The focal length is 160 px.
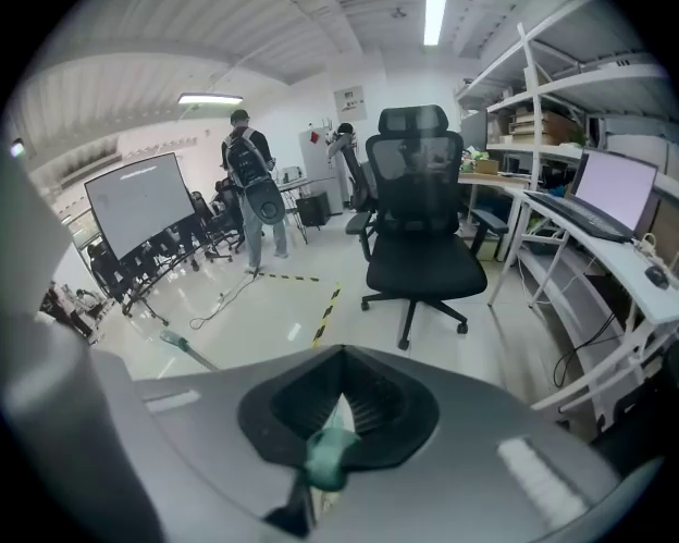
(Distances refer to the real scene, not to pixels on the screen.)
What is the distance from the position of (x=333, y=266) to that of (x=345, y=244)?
0.441 meters

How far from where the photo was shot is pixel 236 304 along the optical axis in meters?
1.394

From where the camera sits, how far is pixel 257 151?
3.887ft

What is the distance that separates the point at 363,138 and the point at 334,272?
2.380 metres

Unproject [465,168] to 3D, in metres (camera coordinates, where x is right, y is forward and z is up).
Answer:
(1.087, 1.057, 0.894)

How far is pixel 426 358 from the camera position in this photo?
748 mm

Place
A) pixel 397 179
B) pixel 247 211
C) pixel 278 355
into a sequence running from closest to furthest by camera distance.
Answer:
1. pixel 397 179
2. pixel 278 355
3. pixel 247 211

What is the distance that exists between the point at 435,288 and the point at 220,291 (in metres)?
2.012

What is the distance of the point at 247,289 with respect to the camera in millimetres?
1544

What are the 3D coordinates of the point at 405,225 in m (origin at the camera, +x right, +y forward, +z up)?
(0.379, 0.884, 0.263)

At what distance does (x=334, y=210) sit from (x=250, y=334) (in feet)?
8.120

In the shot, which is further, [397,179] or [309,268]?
[309,268]

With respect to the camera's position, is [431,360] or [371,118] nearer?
[431,360]

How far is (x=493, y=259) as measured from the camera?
1195 millimetres

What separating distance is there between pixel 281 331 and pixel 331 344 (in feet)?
1.254

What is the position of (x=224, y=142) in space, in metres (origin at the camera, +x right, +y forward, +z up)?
(-1.088, 1.108, 1.203)

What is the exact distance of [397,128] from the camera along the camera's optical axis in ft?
2.155

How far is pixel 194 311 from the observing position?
4.605 ft

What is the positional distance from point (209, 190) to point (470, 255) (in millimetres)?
6005

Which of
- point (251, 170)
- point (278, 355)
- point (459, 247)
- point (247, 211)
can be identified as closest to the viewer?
point (459, 247)

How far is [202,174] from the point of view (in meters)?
3.665

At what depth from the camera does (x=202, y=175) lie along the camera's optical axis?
144.90 inches
